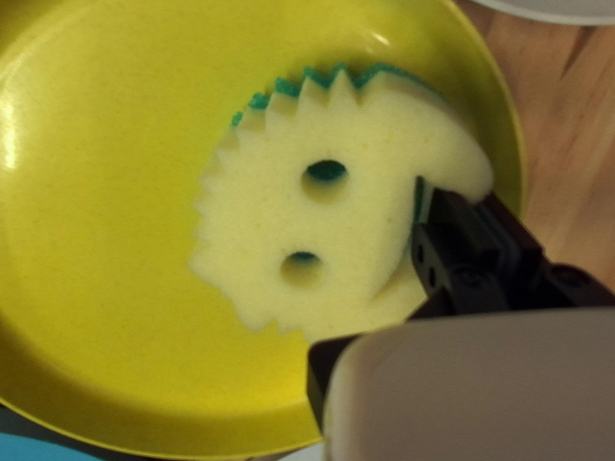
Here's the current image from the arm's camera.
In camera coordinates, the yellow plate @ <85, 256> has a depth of 8 in.
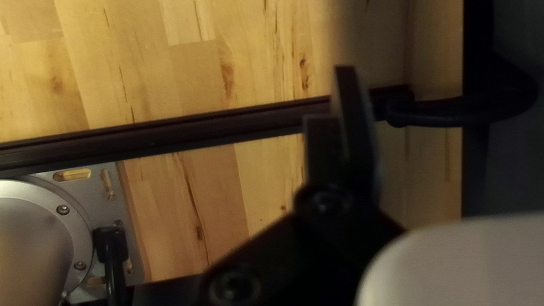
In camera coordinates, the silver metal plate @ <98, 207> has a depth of 19 in.
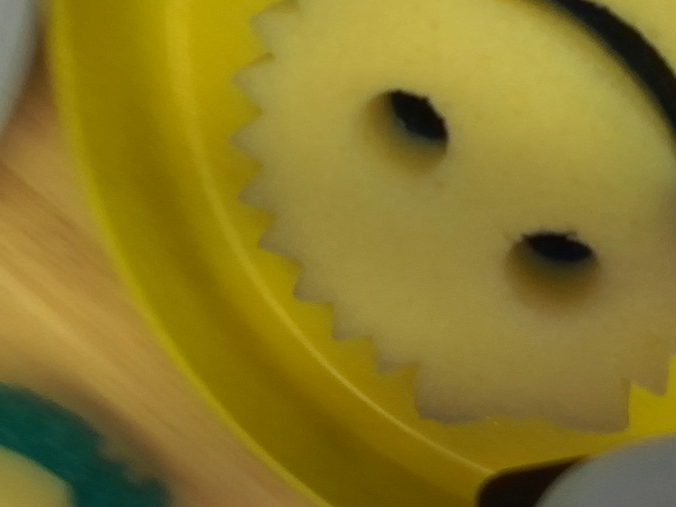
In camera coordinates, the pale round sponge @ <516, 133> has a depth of 6 in.
